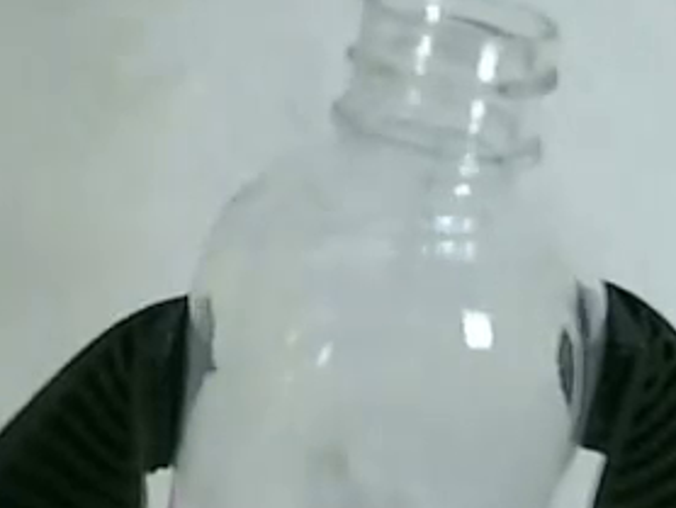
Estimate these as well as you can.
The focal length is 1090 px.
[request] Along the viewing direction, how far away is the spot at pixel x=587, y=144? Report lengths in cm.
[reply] Close to 23.2 centimetres.
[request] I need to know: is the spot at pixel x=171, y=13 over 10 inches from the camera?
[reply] No
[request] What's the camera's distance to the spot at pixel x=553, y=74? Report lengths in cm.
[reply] It's 22.7 centimetres away.
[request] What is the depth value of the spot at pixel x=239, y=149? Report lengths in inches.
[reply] Approximately 8.8 inches.
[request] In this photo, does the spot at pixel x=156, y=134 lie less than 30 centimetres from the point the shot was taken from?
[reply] Yes
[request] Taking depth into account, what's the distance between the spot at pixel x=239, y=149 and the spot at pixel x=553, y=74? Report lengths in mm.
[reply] It comes to 67 millimetres.
